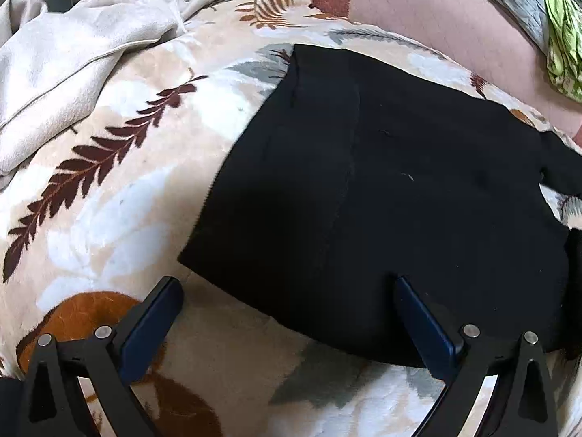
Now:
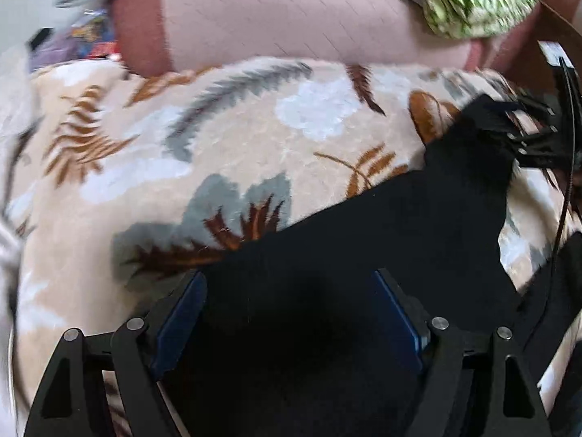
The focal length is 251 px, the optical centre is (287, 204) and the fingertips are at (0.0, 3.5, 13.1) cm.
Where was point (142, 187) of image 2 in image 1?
[303, 37]
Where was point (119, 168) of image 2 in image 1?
[288, 30]
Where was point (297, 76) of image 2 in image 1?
[433, 54]
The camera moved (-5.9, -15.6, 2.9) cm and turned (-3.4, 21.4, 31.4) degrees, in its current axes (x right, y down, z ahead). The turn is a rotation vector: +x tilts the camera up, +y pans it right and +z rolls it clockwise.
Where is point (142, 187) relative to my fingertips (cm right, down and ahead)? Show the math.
In image 1: (303, 37)
Lens distortion: too large to triangulate
Depth ~ 18.5 cm
Right of the camera ~ -12.2 cm
Down from the camera ~ -1.5 cm
Offset = (right, down, depth) - fingertips = (-12.2, -1.5, 18.5) - (0.0, 3.5, 13.1) = (-12.2, -5.0, 5.4) cm
Between the fingers? no
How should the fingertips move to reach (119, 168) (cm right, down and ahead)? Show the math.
In image 1: (288, 30)
Lens distortion: too large to triangulate
Depth ~ 19.6 cm
Right of the camera ~ -15.8 cm
Down from the camera ~ -3.4 cm
Offset = (right, down, depth) - fingertips = (-15.8, -3.4, 19.6) - (0.0, 3.5, 13.1) = (-15.8, -6.9, 6.5) cm
Between the fingers? no
